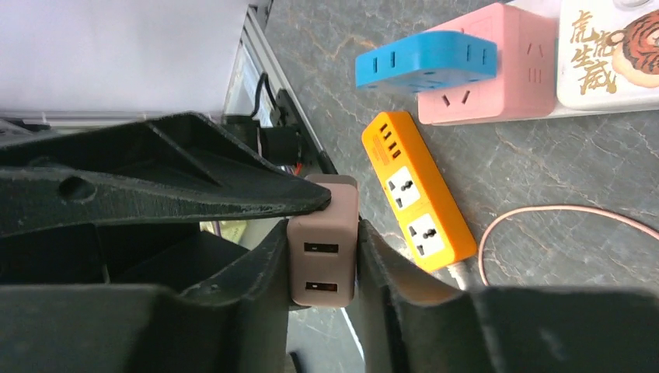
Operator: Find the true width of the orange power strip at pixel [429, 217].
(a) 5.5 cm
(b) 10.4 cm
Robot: a
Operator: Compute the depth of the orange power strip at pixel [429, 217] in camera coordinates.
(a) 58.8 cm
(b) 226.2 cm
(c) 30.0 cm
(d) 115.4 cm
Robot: c
